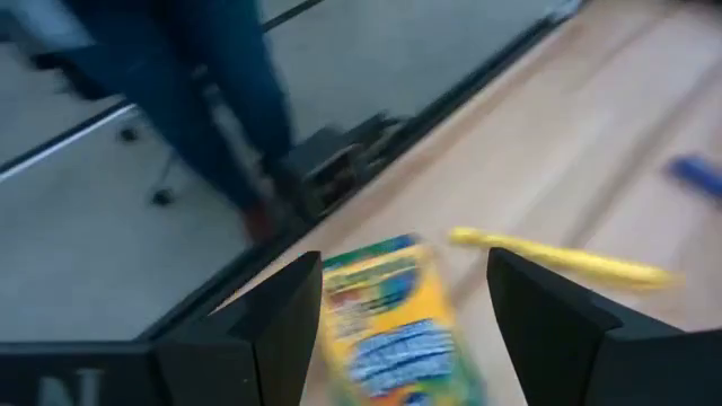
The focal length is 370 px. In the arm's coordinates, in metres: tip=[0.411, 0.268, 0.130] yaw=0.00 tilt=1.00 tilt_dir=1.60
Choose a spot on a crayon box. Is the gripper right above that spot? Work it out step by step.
Crayon box: pixel (388, 316)
Going straight down, the gripper lands at: (390, 355)
Gap right in the image ≈ 0.000 m
Gap up in the image ≈ 0.020 m
Image right, in the arm's axes = (cos(yaw), sin(yaw)) = (cos(0.00), sin(0.00)) = (1.000, 0.000)
Image up, in the arm's axes = (-sin(yaw), cos(yaw)) = (0.000, 1.000)
Move = gap right × image right + gap up × image up = 0.000 × (1.000, 0.000) + 0.020 × (0.000, 1.000) = (0.000, 0.020) m
Target = tip + move = (0.411, 0.268) + (0.000, 0.020) = (0.411, 0.288) m
Length of the move = √(0.000² + 0.020²) = 0.02000 m
Lined up (within 0.02 m)? 0.02000 ≥ 0.02, so no
